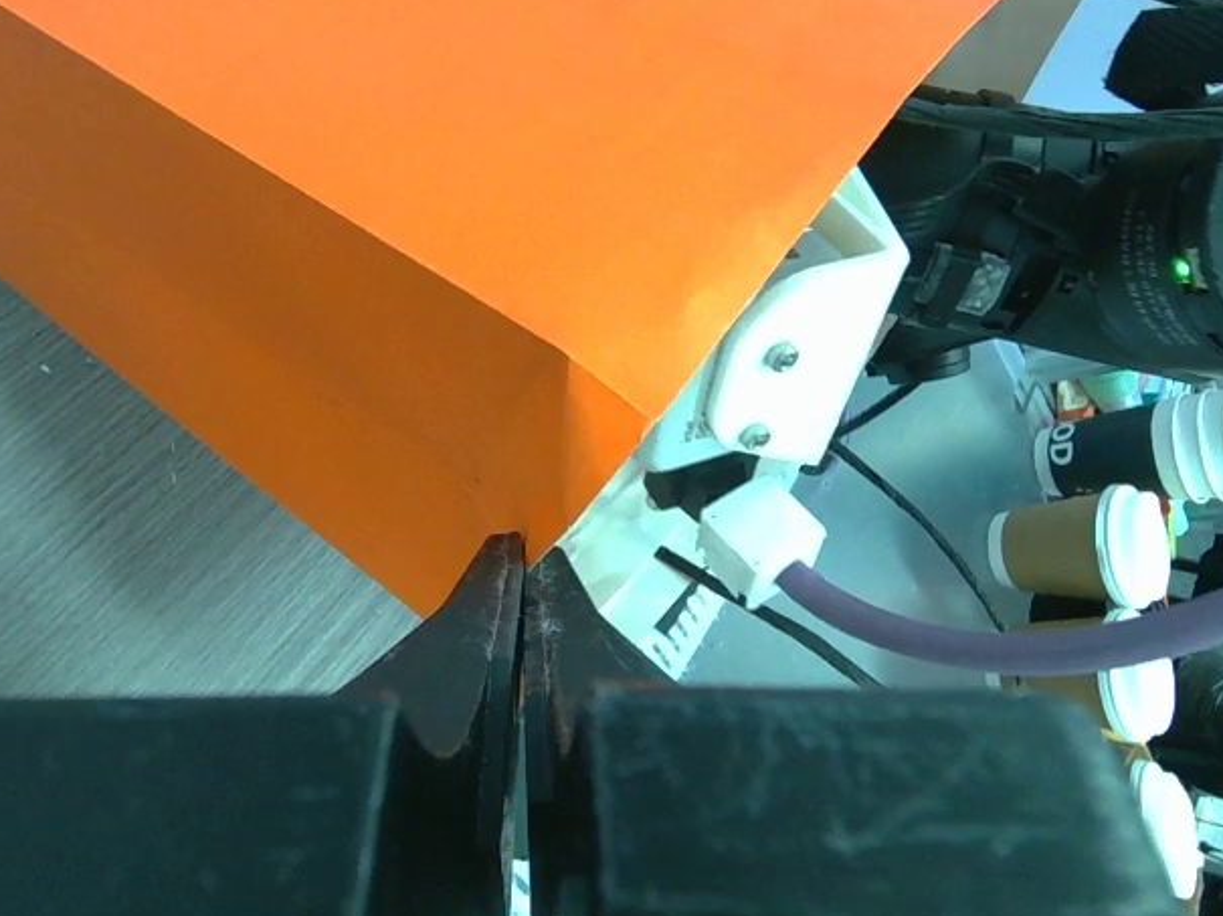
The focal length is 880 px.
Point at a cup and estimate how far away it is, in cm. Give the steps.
Pixel: (1084, 544)
Opposite edges: (1079, 498), (1079, 595)
Apparent size = 595 − 498 = 97 px
Real size ≈ 7.2 cm
Depth = focal length × real size / apparent size = 880 × 7.2 / 97 = 65.3 cm
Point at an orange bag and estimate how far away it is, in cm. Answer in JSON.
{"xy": [399, 199], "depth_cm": 12.3}
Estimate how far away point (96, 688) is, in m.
0.296
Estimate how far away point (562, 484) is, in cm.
13.0
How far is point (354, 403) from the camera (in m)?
0.158
